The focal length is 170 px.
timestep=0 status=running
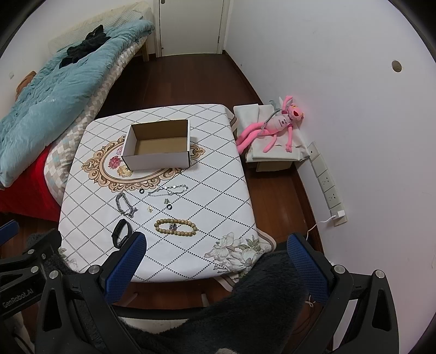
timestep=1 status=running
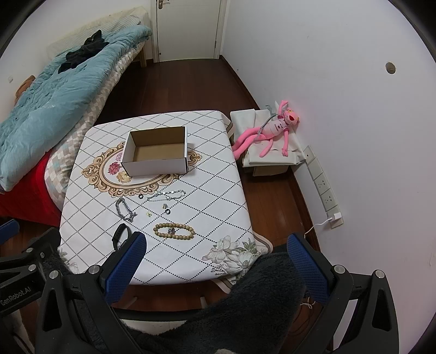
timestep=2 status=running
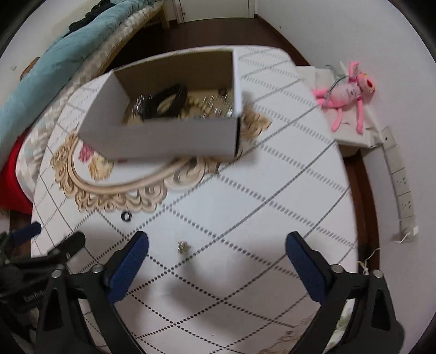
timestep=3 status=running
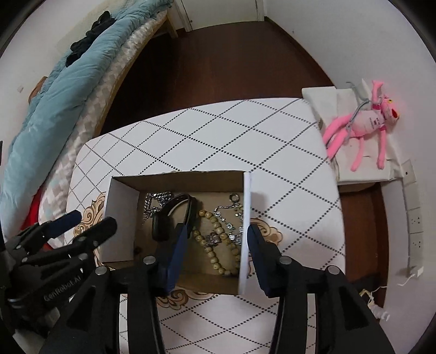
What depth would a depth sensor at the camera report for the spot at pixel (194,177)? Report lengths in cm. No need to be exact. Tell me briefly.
18 cm from the camera.
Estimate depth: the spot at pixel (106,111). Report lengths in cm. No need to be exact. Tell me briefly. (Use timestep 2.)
The camera is 18 cm from the spot at pixel (106,111).
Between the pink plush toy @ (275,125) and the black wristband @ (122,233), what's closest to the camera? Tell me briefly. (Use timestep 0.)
The black wristband is closer to the camera.
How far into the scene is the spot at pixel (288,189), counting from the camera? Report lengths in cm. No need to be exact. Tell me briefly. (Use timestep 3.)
It's 21 cm away.
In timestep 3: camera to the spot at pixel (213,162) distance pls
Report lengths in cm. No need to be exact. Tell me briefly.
The spot at pixel (213,162) sits about 25 cm away.
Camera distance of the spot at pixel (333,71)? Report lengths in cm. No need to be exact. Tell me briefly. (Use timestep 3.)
60 cm.
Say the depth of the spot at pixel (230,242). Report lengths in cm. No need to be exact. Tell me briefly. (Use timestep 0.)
The camera is 37 cm from the spot at pixel (230,242).
